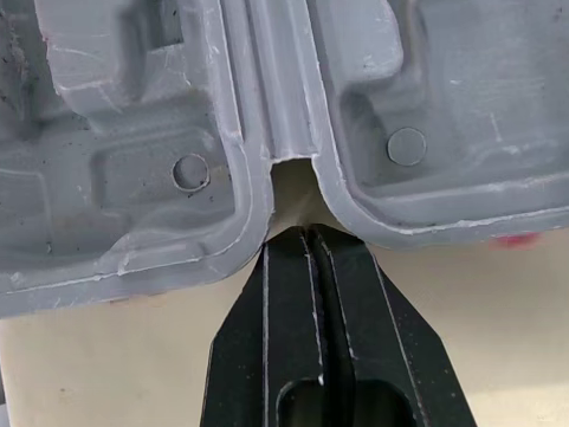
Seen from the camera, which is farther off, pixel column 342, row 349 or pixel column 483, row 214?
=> Pixel column 483, row 214.
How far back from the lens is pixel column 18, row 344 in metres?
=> 0.102 meters.
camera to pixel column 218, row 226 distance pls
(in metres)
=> 0.082 meters.
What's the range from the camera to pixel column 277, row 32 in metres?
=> 0.084 meters.
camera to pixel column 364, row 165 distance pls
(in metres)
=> 0.090 meters.
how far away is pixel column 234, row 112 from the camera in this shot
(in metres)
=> 0.082 meters.
